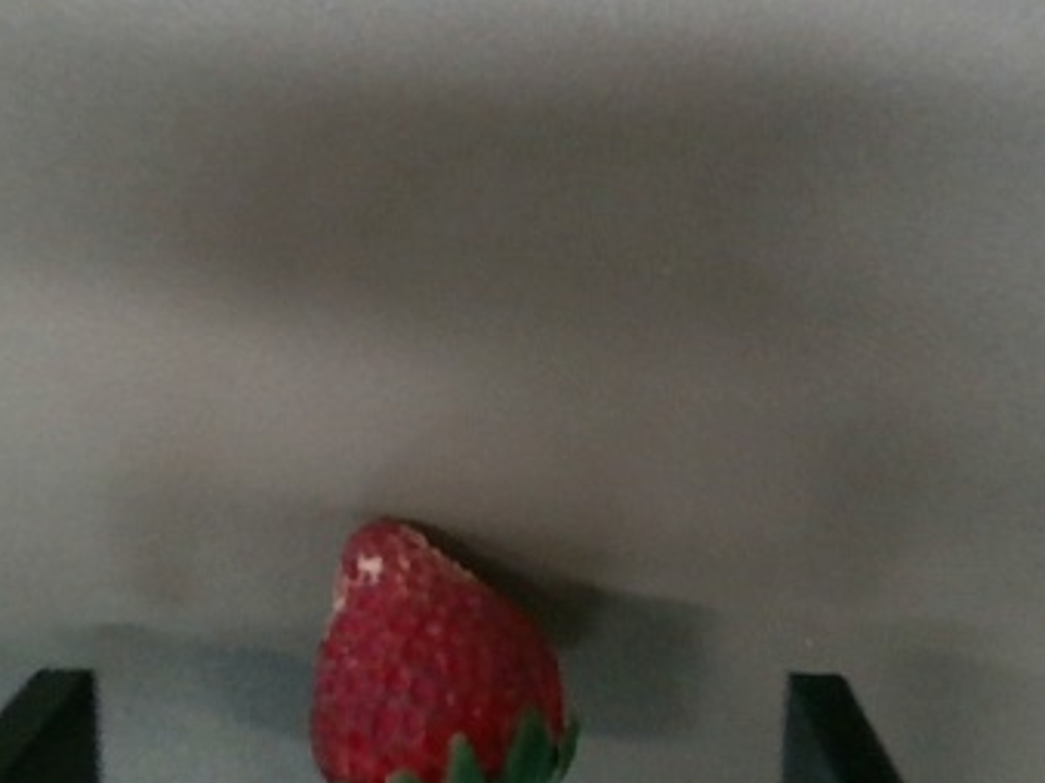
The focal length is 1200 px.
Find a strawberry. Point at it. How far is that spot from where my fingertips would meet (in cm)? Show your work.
Where the fingertips would meet: at (443, 702), depth ≈ 16.4 cm
Strawberry: at (442, 729), depth ≈ 13.2 cm
Ahead = object depth - fingertip depth = 13.2 - 16.4 = -3.2 cm
Right of the fingertips ≈ 0.2 cm
Down from the fingertips ≈ -0.9 cm
Straight-line distance = √(ahead² + right² + down²) = √((-3.2)² + 0.2² + (-0.9)²) = 3.3 cm
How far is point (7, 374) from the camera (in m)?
0.15
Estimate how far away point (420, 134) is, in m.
0.14
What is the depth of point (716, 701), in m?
0.16
